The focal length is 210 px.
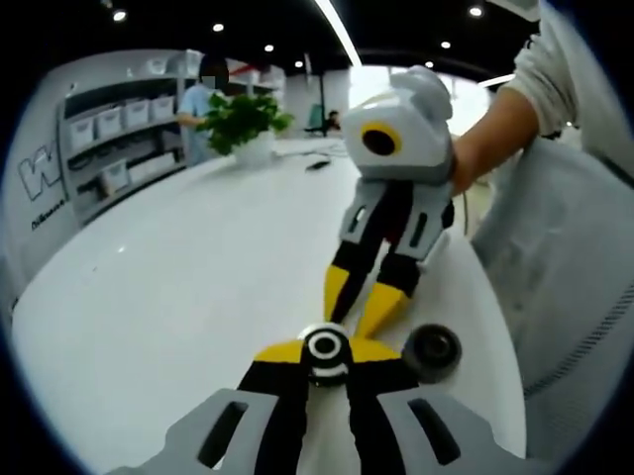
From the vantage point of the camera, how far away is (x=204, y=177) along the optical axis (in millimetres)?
688

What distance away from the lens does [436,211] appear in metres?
0.129

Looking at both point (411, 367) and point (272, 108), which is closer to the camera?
point (411, 367)

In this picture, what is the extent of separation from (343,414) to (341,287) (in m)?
0.090

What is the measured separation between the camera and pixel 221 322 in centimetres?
15.8

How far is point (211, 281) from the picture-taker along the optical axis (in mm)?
202

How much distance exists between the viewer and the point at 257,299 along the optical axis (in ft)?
0.597

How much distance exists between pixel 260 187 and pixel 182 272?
0.322m

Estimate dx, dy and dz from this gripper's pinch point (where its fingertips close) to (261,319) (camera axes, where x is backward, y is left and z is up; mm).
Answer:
(-47, 55, -5)

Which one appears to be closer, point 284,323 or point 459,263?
point 284,323

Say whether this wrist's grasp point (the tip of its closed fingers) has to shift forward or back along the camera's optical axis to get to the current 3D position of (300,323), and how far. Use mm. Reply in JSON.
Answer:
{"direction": "forward", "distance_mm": 44}

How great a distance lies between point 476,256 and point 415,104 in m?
0.210

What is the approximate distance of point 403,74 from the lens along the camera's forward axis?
0.344ft

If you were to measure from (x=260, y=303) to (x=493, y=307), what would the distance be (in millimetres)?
227

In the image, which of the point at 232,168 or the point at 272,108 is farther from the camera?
the point at 232,168

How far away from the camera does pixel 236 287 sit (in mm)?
195

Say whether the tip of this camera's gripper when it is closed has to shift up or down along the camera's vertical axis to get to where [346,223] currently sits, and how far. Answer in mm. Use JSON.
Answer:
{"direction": "up", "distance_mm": 75}

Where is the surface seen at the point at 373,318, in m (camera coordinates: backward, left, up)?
(-0.127, -0.033, -0.048)

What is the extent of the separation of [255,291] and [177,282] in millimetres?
103

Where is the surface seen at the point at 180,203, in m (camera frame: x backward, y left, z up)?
(-0.446, 0.364, 0.103)

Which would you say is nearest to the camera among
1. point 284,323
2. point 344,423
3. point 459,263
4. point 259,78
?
point 344,423

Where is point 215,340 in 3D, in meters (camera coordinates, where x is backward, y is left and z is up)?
(-0.141, 0.086, -0.079)

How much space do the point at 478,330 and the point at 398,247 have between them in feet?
0.363

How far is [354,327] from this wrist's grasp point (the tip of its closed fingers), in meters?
0.045

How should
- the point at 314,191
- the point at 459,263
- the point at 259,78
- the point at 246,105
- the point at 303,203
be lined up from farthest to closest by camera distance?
the point at 259,78 > the point at 246,105 > the point at 314,191 > the point at 303,203 > the point at 459,263

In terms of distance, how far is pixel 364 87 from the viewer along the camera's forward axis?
4.099 m

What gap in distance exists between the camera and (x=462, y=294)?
0.171 m
